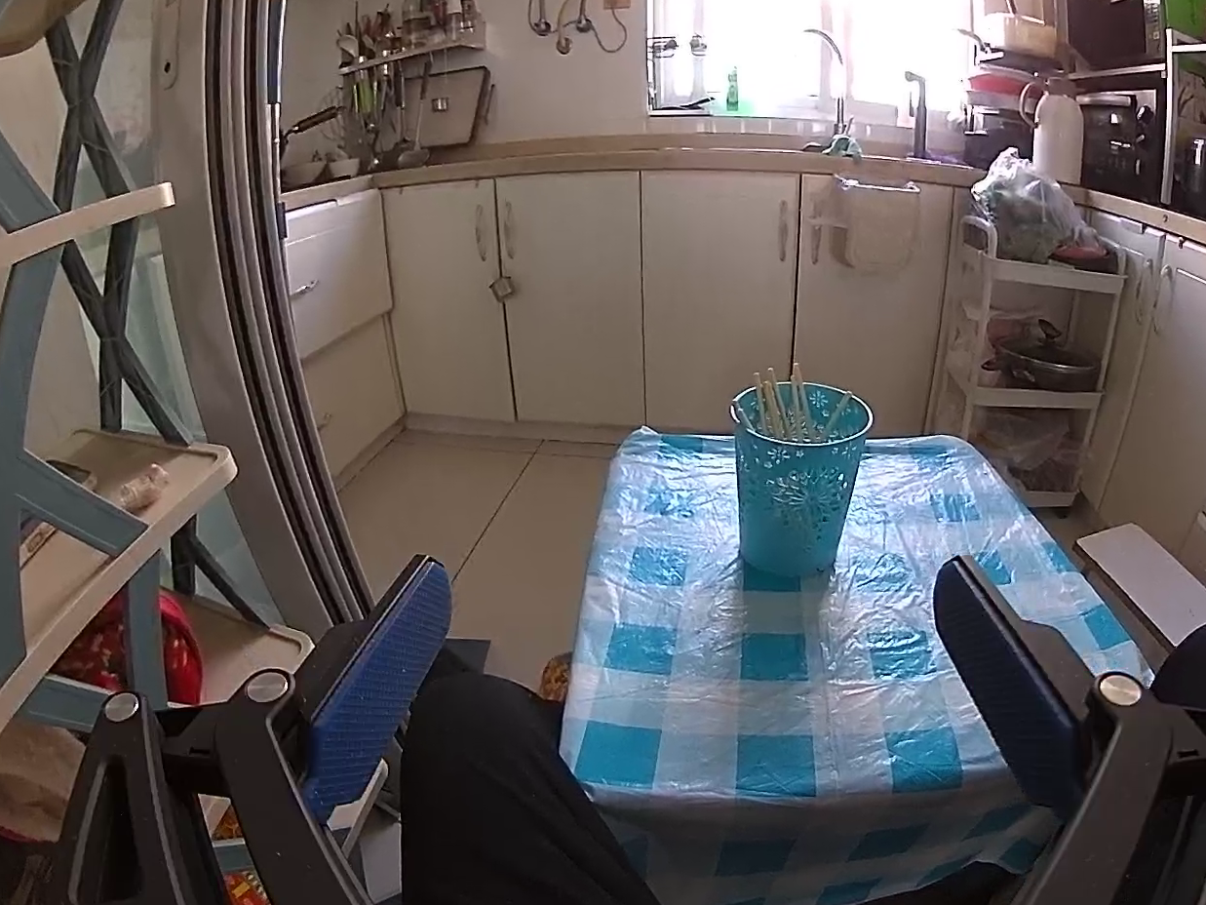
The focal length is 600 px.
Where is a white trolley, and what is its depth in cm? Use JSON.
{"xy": [1034, 399], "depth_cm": 116.0}
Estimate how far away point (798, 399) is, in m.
0.60
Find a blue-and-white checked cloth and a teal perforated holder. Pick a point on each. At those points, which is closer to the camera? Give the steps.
Blue-and-white checked cloth: at (791, 684), depth ≈ 43.4 cm
Teal perforated holder: at (798, 486), depth ≈ 50.6 cm
Comparison: 43.4 < 50.6
Answer: blue-and-white checked cloth
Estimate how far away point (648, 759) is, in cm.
36.5
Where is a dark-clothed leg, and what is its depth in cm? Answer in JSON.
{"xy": [519, 831], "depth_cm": 28.4}
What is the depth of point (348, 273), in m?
1.29
